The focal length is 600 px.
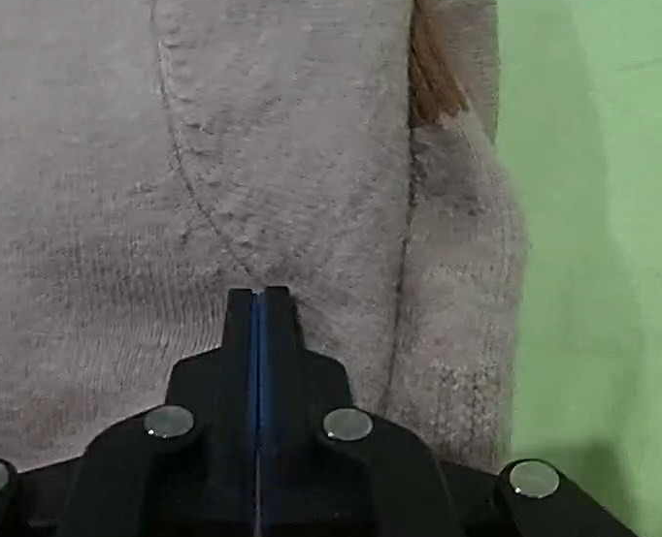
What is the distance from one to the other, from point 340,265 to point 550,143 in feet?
0.21

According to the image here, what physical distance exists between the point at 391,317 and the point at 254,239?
0.108ft

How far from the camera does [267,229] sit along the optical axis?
0.411 feet

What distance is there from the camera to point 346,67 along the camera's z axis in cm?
12.5

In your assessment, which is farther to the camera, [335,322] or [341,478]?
[335,322]

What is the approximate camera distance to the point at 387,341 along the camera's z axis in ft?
0.40

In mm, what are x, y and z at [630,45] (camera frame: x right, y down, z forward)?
(81, -55, 136)

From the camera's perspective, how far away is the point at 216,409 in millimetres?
89

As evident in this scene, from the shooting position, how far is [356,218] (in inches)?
4.78

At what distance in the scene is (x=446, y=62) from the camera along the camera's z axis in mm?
128

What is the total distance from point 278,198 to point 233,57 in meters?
0.04

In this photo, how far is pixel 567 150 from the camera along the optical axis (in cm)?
14.1

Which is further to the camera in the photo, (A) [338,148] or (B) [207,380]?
(A) [338,148]

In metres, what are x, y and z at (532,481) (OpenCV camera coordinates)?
(0.027, 0.030, 0.075)

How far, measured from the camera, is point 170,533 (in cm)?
7.1

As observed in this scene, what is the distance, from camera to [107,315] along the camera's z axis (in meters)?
0.14

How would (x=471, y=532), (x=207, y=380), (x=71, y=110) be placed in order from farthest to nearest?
(x=71, y=110) > (x=207, y=380) > (x=471, y=532)

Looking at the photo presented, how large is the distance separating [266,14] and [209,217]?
2.00 inches

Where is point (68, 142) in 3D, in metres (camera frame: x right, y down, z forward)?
(-0.067, -0.031, 0.141)

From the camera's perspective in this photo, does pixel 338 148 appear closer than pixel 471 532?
No

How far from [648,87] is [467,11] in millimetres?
52

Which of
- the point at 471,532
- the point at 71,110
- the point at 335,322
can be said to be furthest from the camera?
the point at 71,110
